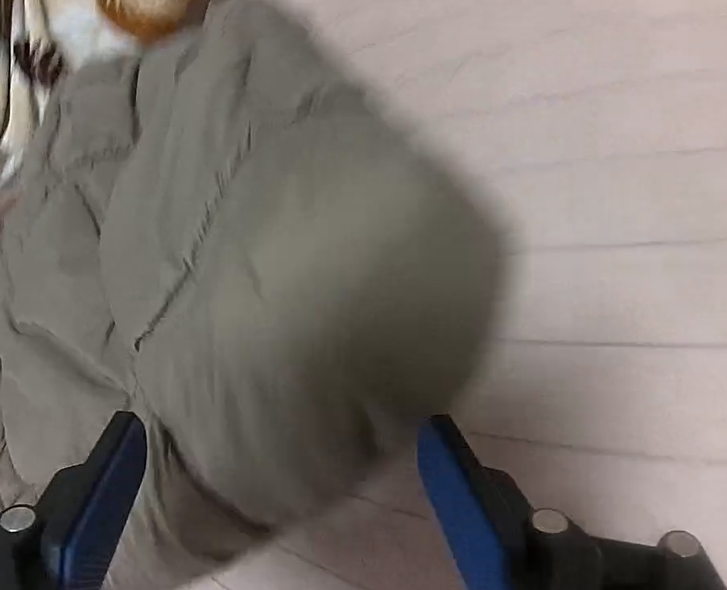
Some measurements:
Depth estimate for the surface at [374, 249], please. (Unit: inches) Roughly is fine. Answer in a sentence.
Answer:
The camera sees the surface at [374, 249] at a depth of 4 in.
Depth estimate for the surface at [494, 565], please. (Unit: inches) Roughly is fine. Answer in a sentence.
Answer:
The camera sees the surface at [494, 565] at a depth of 3 in.
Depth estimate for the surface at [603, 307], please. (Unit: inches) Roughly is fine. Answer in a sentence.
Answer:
The camera sees the surface at [603, 307] at a depth of 6 in.
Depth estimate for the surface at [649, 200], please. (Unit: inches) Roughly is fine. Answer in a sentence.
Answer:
The camera sees the surface at [649, 200] at a depth of 6 in.
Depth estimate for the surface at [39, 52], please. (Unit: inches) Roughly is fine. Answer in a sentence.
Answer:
The camera sees the surface at [39, 52] at a depth of 16 in.
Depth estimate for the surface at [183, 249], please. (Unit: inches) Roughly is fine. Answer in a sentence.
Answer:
The camera sees the surface at [183, 249] at a depth of 5 in.
